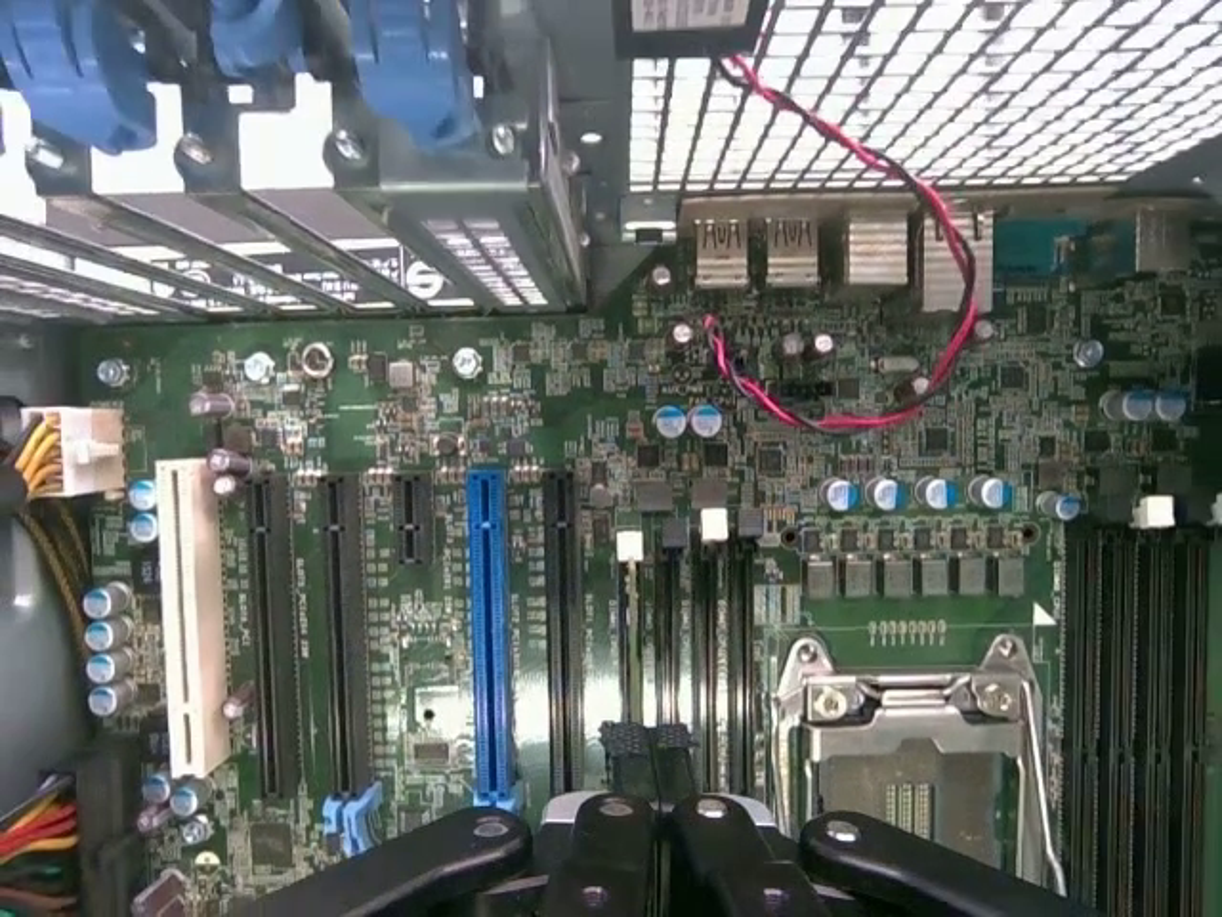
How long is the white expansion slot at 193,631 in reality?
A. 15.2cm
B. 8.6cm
B

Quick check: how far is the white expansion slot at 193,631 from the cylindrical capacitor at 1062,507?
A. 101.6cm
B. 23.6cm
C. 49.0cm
B

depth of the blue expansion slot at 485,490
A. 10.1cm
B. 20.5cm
B

